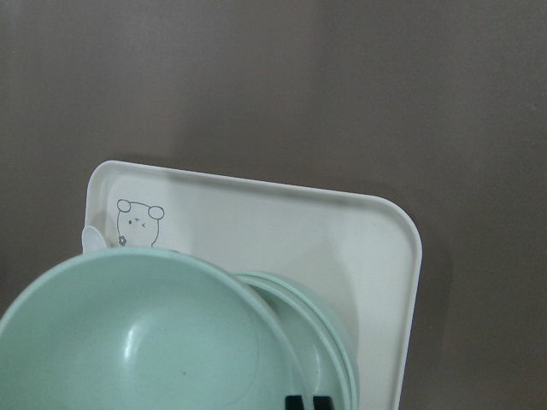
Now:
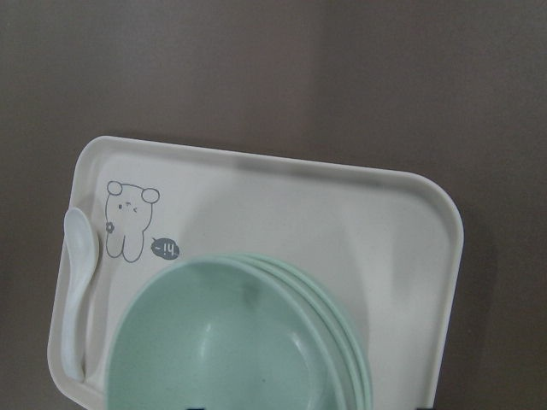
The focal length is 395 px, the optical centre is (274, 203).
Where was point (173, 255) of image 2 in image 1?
hidden
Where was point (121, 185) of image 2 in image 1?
[130, 203]
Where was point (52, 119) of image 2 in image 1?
[62, 142]
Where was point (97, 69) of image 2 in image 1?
[99, 96]
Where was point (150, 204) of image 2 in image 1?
[157, 220]
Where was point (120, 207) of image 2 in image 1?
[130, 222]
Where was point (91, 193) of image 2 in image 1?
[103, 210]
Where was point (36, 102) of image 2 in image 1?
[45, 126]
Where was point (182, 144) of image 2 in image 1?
[180, 166]
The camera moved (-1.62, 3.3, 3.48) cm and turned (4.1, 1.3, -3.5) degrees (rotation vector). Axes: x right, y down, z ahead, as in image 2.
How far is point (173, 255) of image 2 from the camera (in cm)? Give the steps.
Same point in image 1: hidden, so can't triangulate
Depth by eye ≈ 30.1 cm
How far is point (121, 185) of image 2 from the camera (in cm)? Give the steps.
Same point in image 1: (130, 203)
Lens distortion: small
With the camera's turn undone = (130, 203) rotated by (-4.1, -1.3, 3.5) degrees = (119, 222)
Shift in y = 222 - 185 = 37 px
Pixels from centre = 222 - 203 = 19 px
Depth = (focal length · move down - pixels from centre · move ahead) / shift = (395 · 3.3 - 19 · 3.48) / 37 = (1303.5 - 66.12) / 37 = 1237.38 / 37 = 33.4 cm
